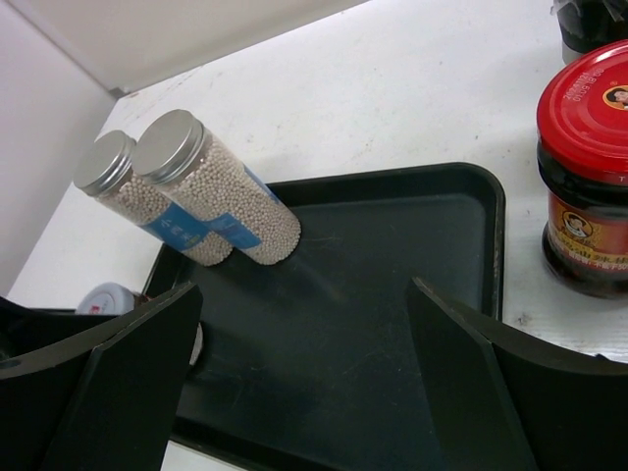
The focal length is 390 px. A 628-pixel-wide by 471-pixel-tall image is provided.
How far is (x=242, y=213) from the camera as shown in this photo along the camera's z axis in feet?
1.003

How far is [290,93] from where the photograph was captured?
0.490 m

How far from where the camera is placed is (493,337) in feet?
0.285

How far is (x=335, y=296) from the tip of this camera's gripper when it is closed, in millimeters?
173

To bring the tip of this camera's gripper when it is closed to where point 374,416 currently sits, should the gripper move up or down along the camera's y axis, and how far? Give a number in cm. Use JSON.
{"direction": "down", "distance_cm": 10.0}

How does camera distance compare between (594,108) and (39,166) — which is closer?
(594,108)

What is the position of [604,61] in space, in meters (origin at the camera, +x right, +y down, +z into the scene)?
(0.116, -0.071, 0.152)

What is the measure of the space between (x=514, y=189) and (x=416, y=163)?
8.7 cm

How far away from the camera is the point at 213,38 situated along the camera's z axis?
0.652m

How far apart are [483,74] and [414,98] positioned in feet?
0.213

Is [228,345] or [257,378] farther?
[228,345]

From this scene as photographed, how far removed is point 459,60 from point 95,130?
75.5cm

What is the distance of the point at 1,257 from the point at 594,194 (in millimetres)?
827

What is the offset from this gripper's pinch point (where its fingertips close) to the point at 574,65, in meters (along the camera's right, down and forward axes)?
(0.113, -0.091, 0.009)

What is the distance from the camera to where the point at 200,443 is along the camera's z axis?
0.966ft

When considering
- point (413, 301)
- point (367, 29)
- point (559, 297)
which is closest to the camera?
point (413, 301)

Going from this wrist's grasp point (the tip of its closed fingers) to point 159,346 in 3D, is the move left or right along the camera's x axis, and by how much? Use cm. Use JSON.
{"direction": "left", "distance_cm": 4.0}

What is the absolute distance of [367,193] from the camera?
1.124 feet

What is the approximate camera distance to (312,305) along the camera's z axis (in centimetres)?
32.4

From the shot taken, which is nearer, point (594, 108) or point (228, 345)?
point (594, 108)

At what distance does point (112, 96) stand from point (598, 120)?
0.938m

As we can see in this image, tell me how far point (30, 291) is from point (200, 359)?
0.392 metres

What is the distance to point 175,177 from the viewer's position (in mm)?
260

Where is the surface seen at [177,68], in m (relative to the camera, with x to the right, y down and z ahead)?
(-0.264, -0.326, 0.730)

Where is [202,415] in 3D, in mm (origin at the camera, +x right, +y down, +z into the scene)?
(-96, 149, 324)

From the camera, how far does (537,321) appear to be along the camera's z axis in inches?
9.44

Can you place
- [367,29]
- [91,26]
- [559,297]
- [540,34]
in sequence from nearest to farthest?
[559,297], [540,34], [367,29], [91,26]
